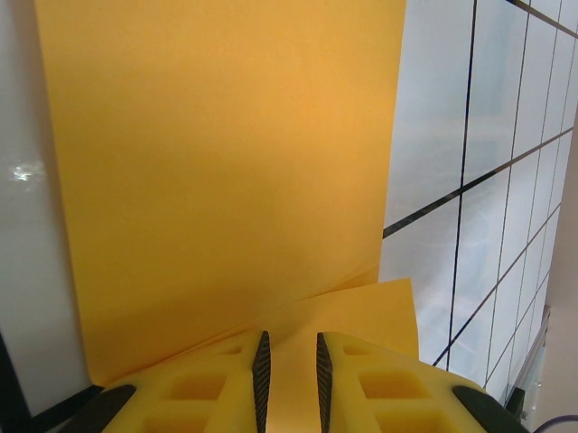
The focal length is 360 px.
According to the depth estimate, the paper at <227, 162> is 8.0cm from the camera.
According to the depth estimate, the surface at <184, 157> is 7.2cm from the camera.
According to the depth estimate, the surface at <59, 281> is 6.0cm from the camera.
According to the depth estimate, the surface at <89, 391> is 6.7cm from the camera.
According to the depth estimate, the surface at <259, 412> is 8.0cm from the camera.
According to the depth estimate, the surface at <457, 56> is 16.1cm from the camera.
